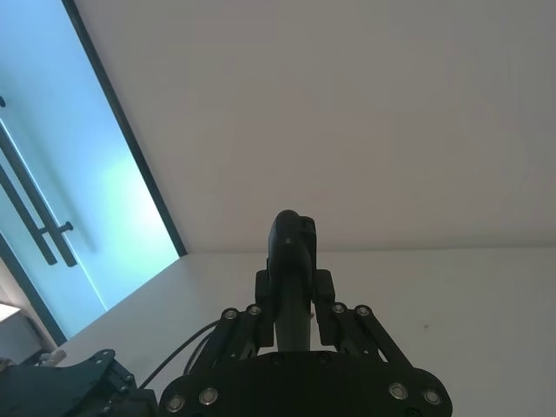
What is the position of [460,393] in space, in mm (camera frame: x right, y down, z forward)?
(178, 183, 332)

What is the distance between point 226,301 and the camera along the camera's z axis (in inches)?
24.43

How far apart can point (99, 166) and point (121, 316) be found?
2.326ft

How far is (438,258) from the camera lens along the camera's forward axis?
1.789ft

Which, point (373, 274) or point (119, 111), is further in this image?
point (119, 111)

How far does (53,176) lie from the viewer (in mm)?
1413

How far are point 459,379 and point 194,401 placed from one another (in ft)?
1.14

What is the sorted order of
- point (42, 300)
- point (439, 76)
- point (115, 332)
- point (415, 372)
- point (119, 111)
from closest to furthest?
point (415, 372)
point (439, 76)
point (115, 332)
point (119, 111)
point (42, 300)

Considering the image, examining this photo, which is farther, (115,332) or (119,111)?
(119,111)

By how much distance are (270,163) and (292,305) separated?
561mm

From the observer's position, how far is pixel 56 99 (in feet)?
3.82

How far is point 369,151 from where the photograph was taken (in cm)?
58.8

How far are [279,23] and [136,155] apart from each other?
1.663 feet

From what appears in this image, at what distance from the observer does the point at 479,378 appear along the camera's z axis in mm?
343

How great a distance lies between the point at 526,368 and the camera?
0.34m

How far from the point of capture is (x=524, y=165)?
486 mm

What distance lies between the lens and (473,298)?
446 mm

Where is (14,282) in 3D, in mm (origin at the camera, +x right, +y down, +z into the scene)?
(-1654, 464, 2106)

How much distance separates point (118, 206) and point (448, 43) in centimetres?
115.4

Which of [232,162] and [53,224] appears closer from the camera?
[232,162]

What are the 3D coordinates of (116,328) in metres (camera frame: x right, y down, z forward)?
(-0.310, 0.229, 0.645)

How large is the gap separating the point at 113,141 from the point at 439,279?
1.03 metres

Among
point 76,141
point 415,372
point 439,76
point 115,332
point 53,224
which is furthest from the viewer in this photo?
point 53,224
